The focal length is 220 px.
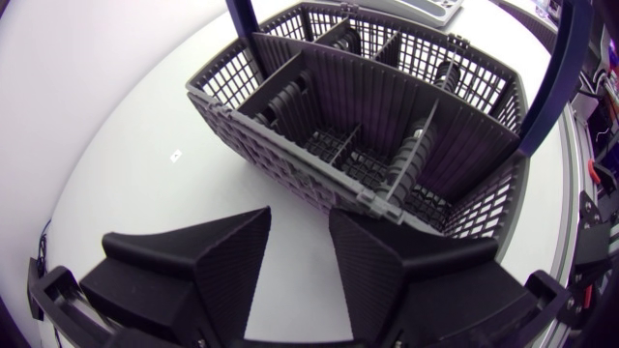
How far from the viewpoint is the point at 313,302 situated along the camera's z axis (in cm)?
15.9

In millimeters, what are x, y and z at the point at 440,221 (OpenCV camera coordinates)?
(121, 55, 156)

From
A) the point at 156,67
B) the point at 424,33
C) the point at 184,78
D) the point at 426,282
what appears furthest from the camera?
the point at 156,67

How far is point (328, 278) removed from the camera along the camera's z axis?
0.549 ft

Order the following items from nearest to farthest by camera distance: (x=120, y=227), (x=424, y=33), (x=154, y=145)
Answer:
1. (x=424, y=33)
2. (x=120, y=227)
3. (x=154, y=145)

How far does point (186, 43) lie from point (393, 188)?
0.632m

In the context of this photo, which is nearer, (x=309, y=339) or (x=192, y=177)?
(x=309, y=339)

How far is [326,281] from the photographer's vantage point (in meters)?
0.166

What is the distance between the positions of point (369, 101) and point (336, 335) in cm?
19.0

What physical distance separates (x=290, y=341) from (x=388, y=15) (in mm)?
295

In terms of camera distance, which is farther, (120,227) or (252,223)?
(120,227)

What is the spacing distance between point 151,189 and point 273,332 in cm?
24.1

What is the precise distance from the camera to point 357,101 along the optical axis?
150mm

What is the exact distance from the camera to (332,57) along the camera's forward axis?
0.132m

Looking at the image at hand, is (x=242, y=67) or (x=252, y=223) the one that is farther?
(x=242, y=67)

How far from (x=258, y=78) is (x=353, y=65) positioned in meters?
0.113

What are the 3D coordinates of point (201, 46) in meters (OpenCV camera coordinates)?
(-0.237, -0.267, 0.441)

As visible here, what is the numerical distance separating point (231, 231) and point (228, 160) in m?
0.200

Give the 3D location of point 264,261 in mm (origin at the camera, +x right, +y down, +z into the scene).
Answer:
(-33, 96, 186)

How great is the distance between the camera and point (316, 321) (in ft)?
0.489

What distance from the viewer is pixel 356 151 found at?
188 millimetres

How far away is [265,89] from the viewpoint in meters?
0.140

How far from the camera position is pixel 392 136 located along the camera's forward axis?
15.2 cm
